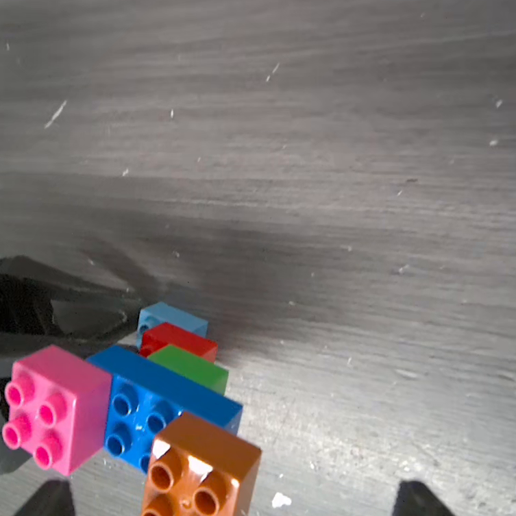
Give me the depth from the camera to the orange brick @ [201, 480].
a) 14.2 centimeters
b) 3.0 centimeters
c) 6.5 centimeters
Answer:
a) 14.2 centimeters
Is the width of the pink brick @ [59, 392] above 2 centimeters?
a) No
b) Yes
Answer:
b) Yes
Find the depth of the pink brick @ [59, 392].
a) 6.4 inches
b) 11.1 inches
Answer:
a) 6.4 inches
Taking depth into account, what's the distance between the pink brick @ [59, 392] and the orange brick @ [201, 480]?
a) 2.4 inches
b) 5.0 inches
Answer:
a) 2.4 inches
